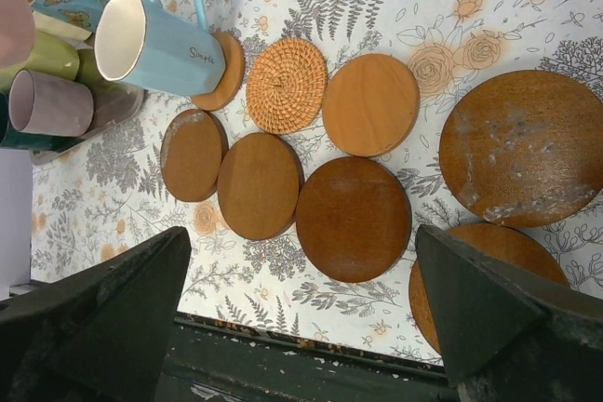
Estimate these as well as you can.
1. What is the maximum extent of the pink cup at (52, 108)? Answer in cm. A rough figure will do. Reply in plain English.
12 centimeters, roughly.
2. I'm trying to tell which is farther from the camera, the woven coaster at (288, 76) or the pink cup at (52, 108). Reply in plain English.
The more distant is the pink cup.
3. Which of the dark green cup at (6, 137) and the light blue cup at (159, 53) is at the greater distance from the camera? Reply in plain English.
The dark green cup is more distant.
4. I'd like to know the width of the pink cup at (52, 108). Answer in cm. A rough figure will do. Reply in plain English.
8 centimeters wide.
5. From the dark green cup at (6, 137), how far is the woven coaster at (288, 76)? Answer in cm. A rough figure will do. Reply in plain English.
It's about 47 centimeters.
